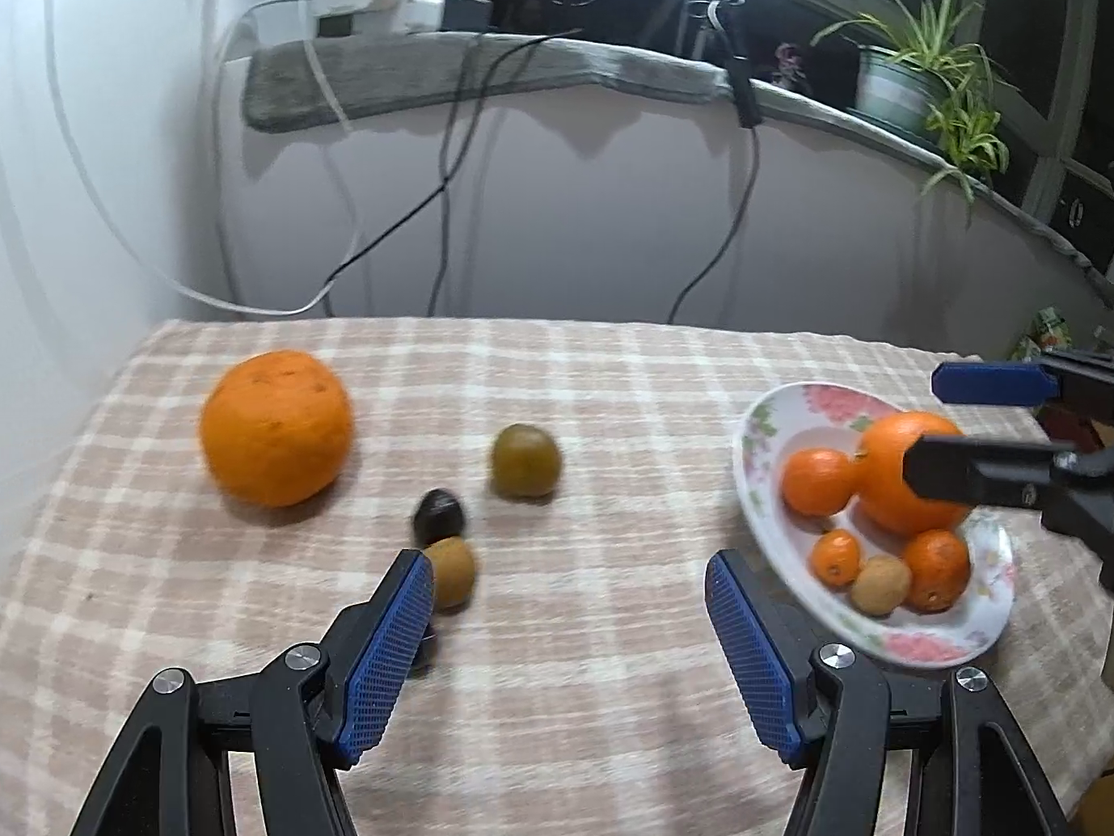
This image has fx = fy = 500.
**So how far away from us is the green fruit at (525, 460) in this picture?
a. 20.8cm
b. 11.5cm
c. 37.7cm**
a.

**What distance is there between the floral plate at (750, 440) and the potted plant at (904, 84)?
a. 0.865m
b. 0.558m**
b.

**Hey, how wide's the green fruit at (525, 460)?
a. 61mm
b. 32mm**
b.

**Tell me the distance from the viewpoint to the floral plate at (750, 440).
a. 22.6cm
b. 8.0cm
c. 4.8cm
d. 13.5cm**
a.

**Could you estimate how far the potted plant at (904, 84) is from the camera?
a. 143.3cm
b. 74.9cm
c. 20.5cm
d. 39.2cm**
d.

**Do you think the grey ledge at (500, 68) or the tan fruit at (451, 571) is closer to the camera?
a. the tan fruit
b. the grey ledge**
a.

